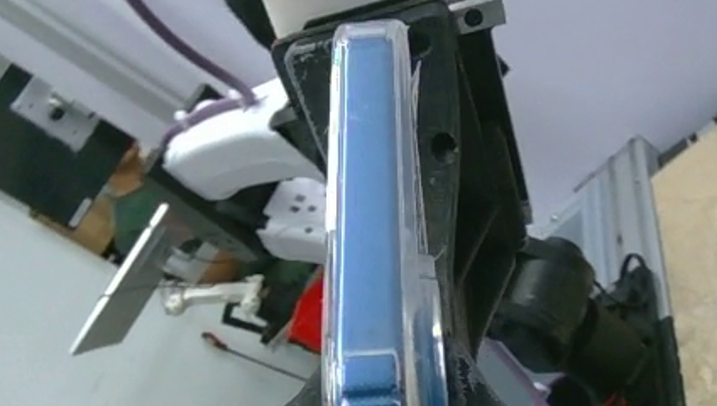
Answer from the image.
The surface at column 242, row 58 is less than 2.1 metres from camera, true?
Yes.
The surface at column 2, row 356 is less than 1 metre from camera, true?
No.
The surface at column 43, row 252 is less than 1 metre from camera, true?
No.
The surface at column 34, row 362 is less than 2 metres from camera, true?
No.
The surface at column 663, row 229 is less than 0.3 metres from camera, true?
No.
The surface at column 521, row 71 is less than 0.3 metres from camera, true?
No.
